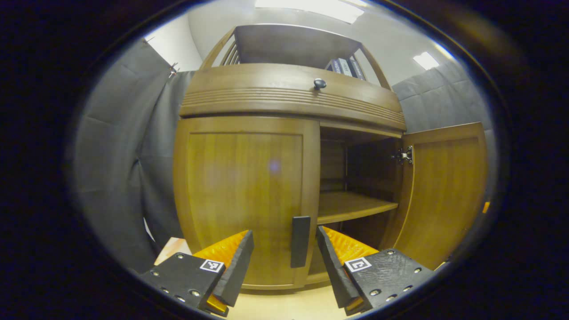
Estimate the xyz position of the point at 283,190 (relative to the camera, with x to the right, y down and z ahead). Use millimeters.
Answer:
(-1, 60, 258)

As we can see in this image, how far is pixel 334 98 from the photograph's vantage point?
27.6cm

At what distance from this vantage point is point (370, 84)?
29.6 cm

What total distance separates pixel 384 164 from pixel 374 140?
4.04 inches

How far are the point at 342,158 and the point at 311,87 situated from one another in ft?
1.612

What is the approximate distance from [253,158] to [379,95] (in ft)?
1.289

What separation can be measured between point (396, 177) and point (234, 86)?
0.518 m

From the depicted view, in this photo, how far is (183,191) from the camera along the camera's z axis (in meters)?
0.224

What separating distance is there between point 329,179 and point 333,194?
12.5 cm

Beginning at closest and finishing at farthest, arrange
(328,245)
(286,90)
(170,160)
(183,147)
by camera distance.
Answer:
(328,245)
(183,147)
(286,90)
(170,160)

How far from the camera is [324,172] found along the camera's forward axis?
0.656 metres

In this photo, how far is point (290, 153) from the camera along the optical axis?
261 mm

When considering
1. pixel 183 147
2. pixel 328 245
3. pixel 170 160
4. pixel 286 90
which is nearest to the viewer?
pixel 328 245

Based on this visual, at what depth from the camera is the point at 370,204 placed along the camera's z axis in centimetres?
35.9

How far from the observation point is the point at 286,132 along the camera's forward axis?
259 mm

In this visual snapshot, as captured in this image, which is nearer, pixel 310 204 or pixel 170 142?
pixel 310 204

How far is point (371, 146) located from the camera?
473 mm

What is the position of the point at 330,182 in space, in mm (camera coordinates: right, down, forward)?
(225, 111, 660)

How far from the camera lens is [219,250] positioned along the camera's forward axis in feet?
0.303

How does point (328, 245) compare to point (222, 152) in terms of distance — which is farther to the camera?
point (222, 152)

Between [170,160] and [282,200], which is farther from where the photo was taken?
[170,160]

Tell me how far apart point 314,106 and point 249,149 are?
0.539ft

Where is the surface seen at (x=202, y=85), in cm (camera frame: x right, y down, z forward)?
(-18.2, -19.5, 23.7)
